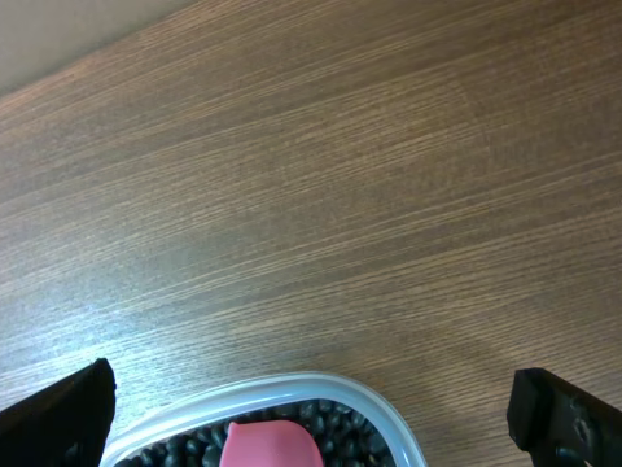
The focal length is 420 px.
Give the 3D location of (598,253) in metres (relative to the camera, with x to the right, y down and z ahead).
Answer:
(0.156, 0.011, 0.223)

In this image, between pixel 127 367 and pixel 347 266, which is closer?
pixel 347 266

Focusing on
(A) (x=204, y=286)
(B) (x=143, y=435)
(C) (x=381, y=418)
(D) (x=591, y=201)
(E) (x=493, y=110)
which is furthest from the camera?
(A) (x=204, y=286)

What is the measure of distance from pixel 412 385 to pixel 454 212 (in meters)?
0.103

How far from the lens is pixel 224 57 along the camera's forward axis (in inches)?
12.42

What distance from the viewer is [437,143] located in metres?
0.259

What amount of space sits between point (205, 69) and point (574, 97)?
9.88 inches

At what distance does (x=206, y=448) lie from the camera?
0.200m

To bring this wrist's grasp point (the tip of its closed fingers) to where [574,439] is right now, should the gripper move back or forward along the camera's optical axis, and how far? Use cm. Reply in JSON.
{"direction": "back", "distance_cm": 2.0}

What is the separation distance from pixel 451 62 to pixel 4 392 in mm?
385

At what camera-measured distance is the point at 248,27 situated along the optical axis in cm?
31.6

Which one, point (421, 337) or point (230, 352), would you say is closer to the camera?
point (421, 337)

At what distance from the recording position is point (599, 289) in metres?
0.219

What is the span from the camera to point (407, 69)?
0.275 m

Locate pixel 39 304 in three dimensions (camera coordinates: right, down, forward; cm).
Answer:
(-20.0, 5.2, 31.2)

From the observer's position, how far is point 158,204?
11.93 inches

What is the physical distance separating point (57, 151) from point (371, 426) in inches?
12.35

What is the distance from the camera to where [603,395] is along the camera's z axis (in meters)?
0.209

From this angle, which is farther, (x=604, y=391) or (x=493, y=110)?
(x=493, y=110)

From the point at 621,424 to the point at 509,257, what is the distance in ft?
0.594

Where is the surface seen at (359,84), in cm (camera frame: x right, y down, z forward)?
(3.3, -10.0, 28.2)

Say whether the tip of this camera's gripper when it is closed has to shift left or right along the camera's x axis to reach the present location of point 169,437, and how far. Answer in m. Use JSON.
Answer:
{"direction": "left", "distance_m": 0.069}

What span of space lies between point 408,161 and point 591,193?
103 mm

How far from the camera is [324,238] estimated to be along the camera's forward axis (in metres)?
0.265

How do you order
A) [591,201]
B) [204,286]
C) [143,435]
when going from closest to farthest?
[143,435], [591,201], [204,286]

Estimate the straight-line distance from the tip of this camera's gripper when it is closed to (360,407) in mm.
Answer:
87

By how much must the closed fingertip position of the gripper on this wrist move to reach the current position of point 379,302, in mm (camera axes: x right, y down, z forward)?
(39, 6, 153)
